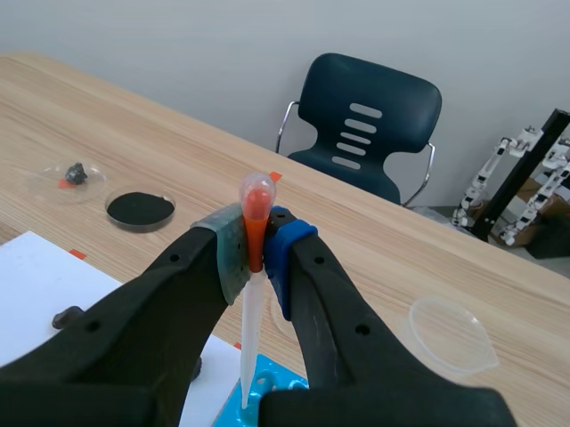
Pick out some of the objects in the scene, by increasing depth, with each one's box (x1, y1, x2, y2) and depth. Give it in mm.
- blue plastic tray: [214, 355, 308, 427]; 264 mm
- clear plastic container: [402, 296, 499, 380]; 346 mm
- white paper sheet: [0, 232, 240, 427]; 361 mm
- petri dish: [270, 292, 298, 342]; 381 mm
- petri dish: [105, 184, 175, 233]; 468 mm
- petri dish: [27, 161, 107, 205]; 472 mm
- dark green chair: [276, 53, 442, 205]; 1163 mm

